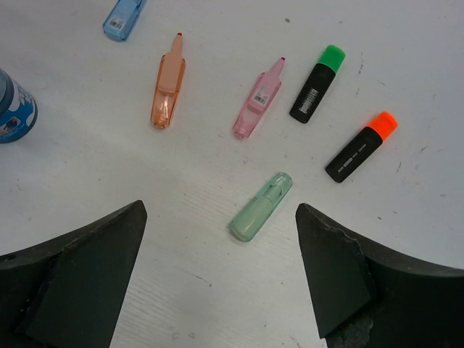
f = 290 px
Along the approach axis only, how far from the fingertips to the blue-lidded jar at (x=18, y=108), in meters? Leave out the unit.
0.133
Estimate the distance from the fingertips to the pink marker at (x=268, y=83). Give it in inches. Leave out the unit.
8.6
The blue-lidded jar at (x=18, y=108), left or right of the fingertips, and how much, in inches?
left by 7.6
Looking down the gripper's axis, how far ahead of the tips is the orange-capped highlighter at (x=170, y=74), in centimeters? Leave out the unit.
20.0
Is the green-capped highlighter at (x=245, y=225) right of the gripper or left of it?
right
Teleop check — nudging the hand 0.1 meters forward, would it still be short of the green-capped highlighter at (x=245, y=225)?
no
